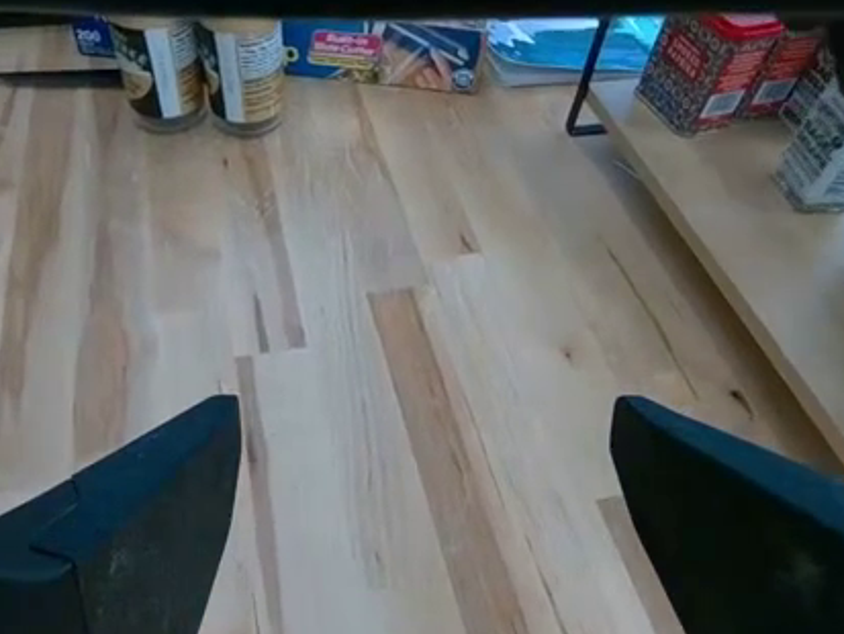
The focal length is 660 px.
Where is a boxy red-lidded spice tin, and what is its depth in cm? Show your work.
Location: (712, 48)
Edge pixels: (661, 37), (748, 87)
Size in the image = √((748 - 661)² + (87 - 37)²) = 100 px
Physical size ≈ 6.9 cm
Depth = focal length × physical size / size in the image = 660 × 6.9 / 100 = 45.5 cm
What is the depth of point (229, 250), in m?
0.442
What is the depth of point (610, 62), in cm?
53.9
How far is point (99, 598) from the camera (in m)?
0.062
